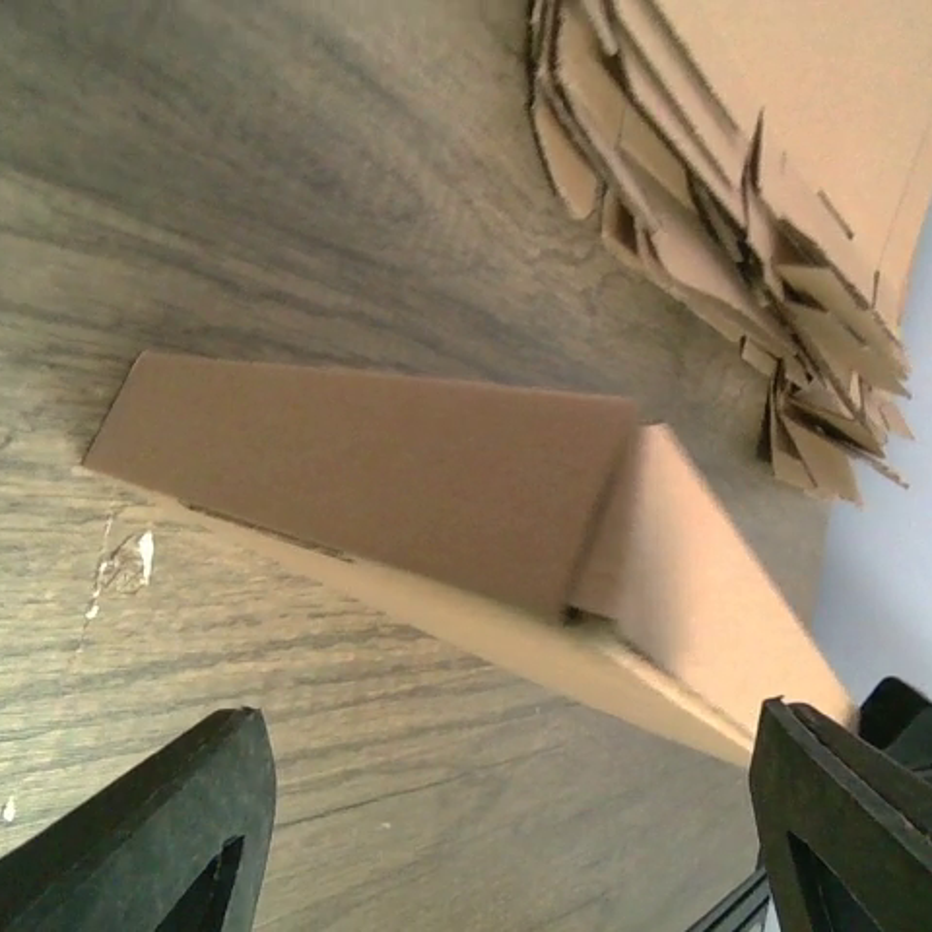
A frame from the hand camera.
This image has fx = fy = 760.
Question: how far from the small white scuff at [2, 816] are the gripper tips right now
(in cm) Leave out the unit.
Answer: 14.3

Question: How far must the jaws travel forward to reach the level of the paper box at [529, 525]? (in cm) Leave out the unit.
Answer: 2.0

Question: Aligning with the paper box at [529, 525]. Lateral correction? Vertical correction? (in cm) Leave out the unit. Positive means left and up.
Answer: [-0.2, 2.1]

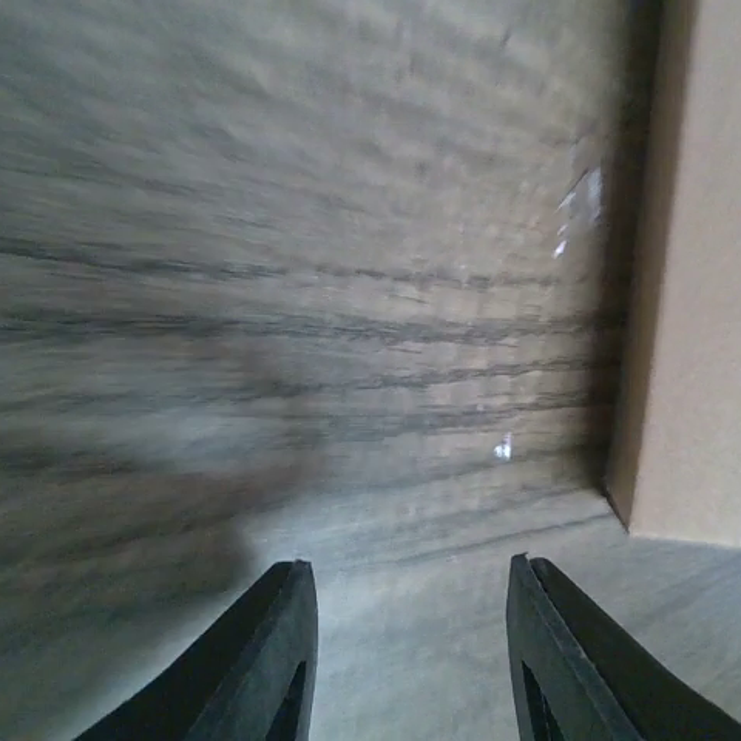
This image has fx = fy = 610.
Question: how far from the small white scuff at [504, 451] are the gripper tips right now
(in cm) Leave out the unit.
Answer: 5.0

